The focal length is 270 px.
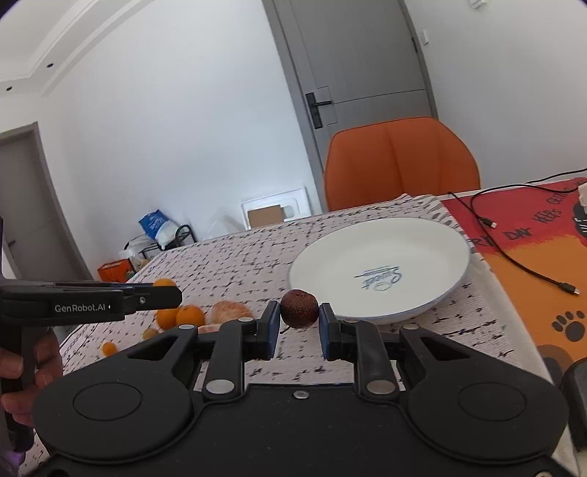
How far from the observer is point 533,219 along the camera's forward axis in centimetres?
33.0

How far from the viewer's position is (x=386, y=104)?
4.918 feet

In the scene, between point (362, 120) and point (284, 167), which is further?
point (284, 167)

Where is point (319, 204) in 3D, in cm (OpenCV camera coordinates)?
(12.1, -25.2, 183.4)

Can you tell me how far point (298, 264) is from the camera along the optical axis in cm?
33.5

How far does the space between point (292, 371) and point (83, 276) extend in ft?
9.598

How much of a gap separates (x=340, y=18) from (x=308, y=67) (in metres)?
0.412

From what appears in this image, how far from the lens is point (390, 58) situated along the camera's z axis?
1.366m

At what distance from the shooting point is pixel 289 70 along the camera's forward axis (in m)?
1.477

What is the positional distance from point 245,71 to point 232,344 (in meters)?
1.864

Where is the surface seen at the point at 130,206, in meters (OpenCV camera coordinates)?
(-1.468, -0.310, 2.019)

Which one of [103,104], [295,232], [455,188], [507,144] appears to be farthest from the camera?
[103,104]

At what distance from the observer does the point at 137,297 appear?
0.503ft

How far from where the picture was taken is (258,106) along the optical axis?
1.609 metres

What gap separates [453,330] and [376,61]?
1.713m

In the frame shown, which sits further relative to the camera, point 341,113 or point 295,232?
point 341,113

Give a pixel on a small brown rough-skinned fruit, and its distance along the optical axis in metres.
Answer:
[299, 308], 0.126 metres

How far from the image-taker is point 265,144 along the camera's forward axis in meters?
1.715
